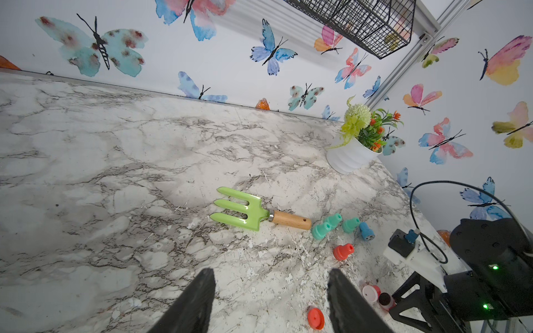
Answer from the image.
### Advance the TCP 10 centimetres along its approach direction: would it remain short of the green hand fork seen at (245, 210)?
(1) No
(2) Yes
(2)

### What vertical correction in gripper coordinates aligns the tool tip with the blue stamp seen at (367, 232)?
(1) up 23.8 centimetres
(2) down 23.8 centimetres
(2)

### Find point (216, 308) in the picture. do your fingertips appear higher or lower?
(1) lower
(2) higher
(2)

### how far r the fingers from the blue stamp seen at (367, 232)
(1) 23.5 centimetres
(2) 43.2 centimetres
(2)

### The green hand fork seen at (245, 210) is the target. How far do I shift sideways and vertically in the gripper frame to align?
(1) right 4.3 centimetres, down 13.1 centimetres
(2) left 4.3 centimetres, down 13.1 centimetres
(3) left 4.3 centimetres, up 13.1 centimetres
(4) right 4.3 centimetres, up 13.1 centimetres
(2)

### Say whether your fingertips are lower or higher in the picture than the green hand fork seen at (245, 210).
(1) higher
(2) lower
(2)

